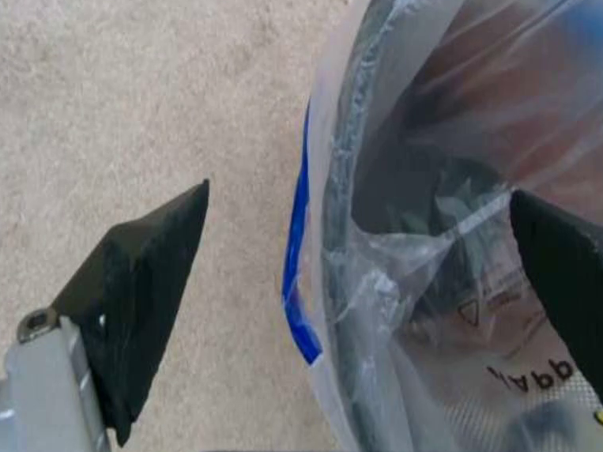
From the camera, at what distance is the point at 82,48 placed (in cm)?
36.2

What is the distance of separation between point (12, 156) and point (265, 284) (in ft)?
0.804

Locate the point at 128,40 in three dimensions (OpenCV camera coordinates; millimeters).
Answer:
(-160, -130, 364)

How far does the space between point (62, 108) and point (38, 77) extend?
0.029 metres

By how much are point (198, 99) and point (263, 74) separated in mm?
64

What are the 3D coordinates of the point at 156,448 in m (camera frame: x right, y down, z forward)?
(-0.137, 0.158, 0.383)

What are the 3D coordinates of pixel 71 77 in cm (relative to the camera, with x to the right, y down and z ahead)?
(-21.0, -10.2, 36.3)

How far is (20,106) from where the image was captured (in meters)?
0.362

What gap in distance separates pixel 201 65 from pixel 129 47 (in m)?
0.067

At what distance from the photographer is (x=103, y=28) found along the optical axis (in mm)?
362

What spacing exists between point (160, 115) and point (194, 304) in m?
0.137

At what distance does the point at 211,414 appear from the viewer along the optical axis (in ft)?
1.260

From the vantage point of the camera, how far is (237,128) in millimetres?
372

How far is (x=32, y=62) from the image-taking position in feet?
1.184

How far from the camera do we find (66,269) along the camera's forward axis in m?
0.370

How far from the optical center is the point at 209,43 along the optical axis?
0.367 meters

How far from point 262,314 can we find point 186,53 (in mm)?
200

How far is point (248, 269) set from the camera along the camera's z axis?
379 millimetres
